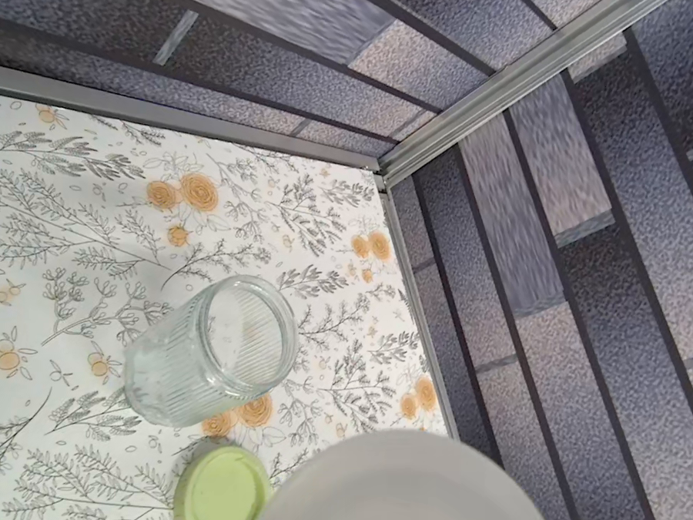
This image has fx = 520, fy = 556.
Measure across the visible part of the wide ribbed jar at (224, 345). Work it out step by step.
Real span ≈ 13.6 cm
Opposite edges: (125, 392), (293, 313)
Span in the image = √((293 − 125)² + (392 − 313)²) = 186 px
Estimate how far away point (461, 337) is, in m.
0.781
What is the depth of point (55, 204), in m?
0.413
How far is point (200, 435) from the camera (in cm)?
43.7
